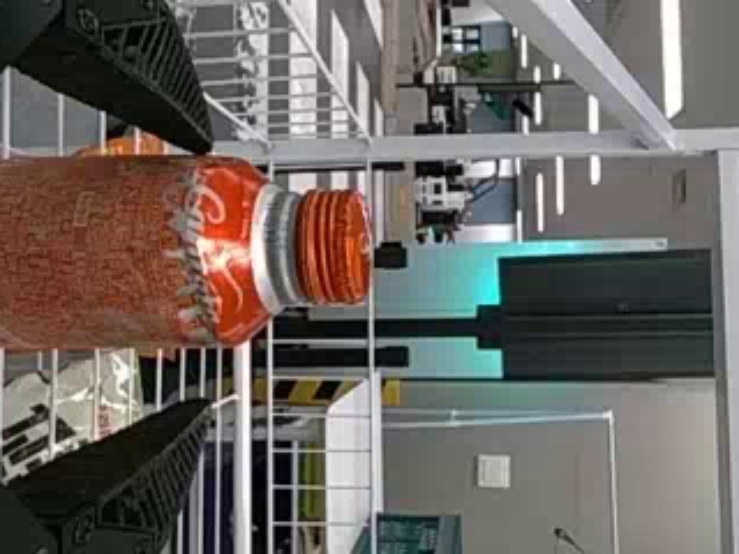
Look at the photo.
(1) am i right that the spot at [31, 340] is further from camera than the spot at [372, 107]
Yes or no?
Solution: no
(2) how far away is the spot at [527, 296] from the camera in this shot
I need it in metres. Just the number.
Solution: 1.3
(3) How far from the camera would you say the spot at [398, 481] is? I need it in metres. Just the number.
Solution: 2.0
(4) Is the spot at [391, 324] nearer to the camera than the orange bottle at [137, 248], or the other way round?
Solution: orange bottle at [137, 248]
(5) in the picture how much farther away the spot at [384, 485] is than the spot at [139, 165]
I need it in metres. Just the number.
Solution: 1.8
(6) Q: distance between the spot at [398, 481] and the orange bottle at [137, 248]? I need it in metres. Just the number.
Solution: 2.0
